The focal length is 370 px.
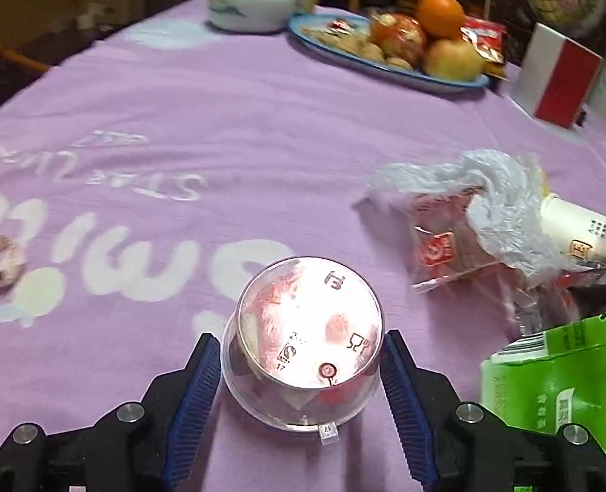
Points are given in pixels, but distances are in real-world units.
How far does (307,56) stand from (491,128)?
24.8cm

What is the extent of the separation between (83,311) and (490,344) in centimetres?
20.9

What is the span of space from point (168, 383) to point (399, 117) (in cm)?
33.7

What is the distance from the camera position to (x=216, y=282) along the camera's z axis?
7.11 inches

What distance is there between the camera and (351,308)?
111 millimetres

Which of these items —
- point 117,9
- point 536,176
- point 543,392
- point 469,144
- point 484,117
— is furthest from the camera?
point 117,9

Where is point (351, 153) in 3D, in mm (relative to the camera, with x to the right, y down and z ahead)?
(38, -72, 283)

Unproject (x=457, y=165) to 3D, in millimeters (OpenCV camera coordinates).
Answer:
(82, -43, 183)

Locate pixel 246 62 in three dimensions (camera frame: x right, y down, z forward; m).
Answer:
(-0.066, -0.214, 0.395)

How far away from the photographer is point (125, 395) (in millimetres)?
133

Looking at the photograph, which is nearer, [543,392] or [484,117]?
[543,392]

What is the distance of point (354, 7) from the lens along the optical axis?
3.624ft

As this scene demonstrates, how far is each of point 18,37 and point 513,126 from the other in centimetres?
220.9

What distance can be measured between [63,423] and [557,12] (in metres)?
0.79

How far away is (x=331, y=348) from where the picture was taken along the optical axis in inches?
4.00

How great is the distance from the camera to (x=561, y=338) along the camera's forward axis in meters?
0.12

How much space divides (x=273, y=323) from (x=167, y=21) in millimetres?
598

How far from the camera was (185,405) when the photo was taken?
0.259 ft

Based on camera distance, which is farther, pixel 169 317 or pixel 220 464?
pixel 169 317

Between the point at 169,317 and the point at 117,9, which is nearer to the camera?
the point at 169,317

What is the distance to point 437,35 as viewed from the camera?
435 mm

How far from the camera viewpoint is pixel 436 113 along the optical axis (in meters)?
0.38

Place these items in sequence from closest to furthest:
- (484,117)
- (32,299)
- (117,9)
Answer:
(32,299), (484,117), (117,9)
